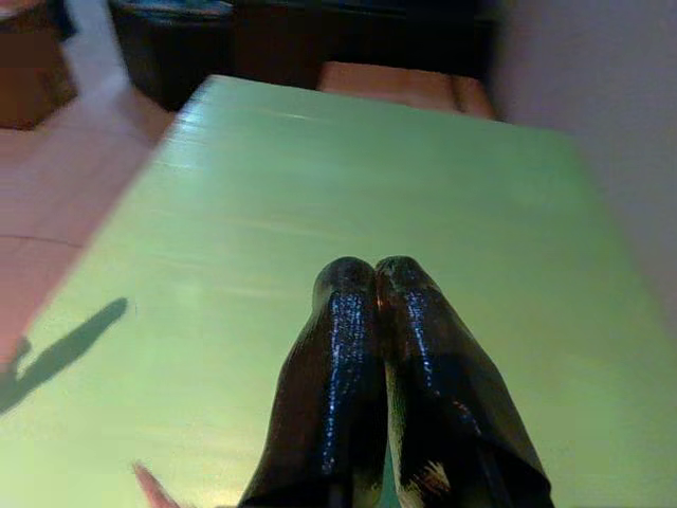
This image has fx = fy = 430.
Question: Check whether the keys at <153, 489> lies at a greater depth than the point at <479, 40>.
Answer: no

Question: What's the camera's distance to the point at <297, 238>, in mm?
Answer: 346 millimeters

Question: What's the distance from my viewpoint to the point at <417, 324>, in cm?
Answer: 6.9 centimeters

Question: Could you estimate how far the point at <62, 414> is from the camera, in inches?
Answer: 9.2 inches

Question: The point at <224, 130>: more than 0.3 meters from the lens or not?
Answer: yes

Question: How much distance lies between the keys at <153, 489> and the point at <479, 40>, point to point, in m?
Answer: 0.889 meters

